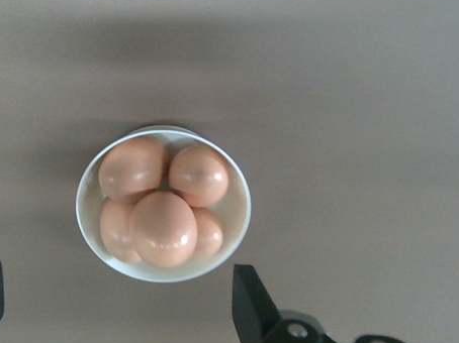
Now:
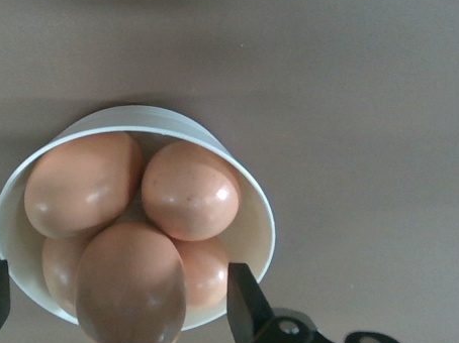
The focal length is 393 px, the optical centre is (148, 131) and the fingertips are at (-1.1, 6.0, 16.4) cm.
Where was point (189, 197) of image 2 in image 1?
[199, 175]
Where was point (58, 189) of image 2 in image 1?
[120, 168]
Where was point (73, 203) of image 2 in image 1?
[129, 177]
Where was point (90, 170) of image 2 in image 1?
[140, 158]
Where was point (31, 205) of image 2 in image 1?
[104, 177]
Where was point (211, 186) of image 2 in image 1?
[213, 169]
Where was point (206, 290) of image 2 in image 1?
[206, 243]
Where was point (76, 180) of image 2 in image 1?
[131, 163]
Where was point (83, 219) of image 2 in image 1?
[135, 187]
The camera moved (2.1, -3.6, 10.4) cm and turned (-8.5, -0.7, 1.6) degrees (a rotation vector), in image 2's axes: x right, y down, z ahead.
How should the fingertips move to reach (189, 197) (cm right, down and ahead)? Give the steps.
Same point in image 1: (199, 175)
Lens distortion: small
With the camera's turn undone = (199, 175) rotated by (8.5, 0.7, -1.6) degrees = (204, 115)
Shift in y = 115 - 197 = -82 px
Pixels from centre = 115 - 131 = -16 px
Depth = (focal length · move down - pixels from centre · move ahead) / shift = (393 · (-3.6) - (-16) · 10.4) / (-82) = (-1414.8 - (-166.4)) / (-82) = -1248.4 / (-82) = 15.2 cm
Right of the camera = (x - centre x) · depth / focal length = (189 - 148) · 15.2 / 393 = 1.6 cm
Down from the camera = (y - centre y) · depth / focal length = (197 - 131) · 15.2 / 393 = 2.6 cm
Offset = (right, down, depth) - fingertips = (1.6, 2.6, 15.2) - (-1.1, 6.0, 16.4) = (2.7, -3.4, -1.2) cm
Between the fingers? no
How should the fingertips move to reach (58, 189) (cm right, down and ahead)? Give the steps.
Same point in image 1: (120, 168)
Lens distortion: small
With the camera's turn undone = (120, 168) rotated by (8.5, 0.7, -1.6) degrees = (125, 110)
Shift in y = 110 - 189 = -79 px
Pixels from centre = 110 - 131 = -21 px
Depth = (focal length · move down - pixels from centre · move ahead) / shift = (393 · (-3.6) - (-21) · 10.4) / (-79) = (-1414.8 - (-218.4)) / (-79) = -1196.4 / (-79) = 15.1 cm
Right of the camera = (x - centre x) · depth / focal length = (58 - 148) · 15.1 / 393 = -3.5 cm
Down from the camera = (y - centre y) · depth / focal length = (189 - 131) · 15.1 / 393 = 2.2 cm
Offset = (right, down, depth) - fingertips = (-3.5, 2.2, 15.1) - (-1.1, 6.0, 16.4) = (-2.4, -3.8, -1.3) cm
Between the fingers? no
